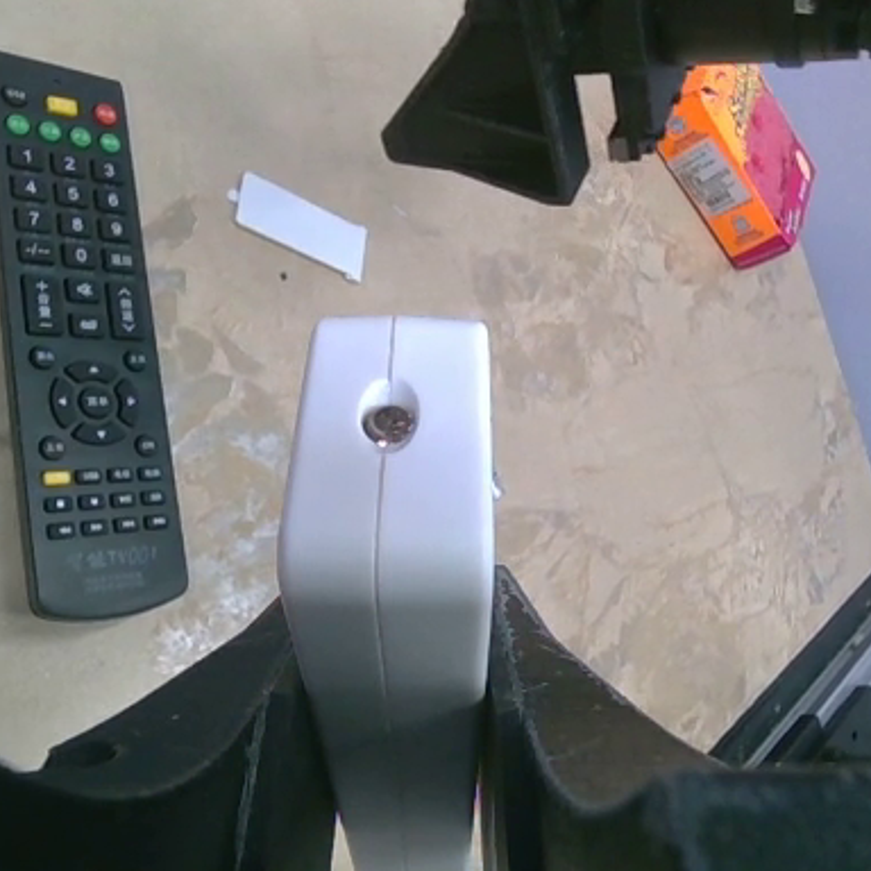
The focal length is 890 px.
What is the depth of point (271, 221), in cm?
35.8
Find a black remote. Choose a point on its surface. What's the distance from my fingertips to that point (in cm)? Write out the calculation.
Where the fingertips would meet: at (412, 577), depth ≈ 14.8 cm
Black remote: at (87, 400), depth ≈ 27.1 cm
Ahead = object depth - fingertip depth = 27.1 - 14.8 = 12.3 cm
Right of the fingertips ≈ -10.7 cm
Down from the fingertips ≈ -3.4 cm
Straight-line distance = √(ahead² + right² + down²) = √(12.3² + (-10.7)² + (-3.4)²) = 16.7 cm
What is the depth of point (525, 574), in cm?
41.9
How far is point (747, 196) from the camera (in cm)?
57.6
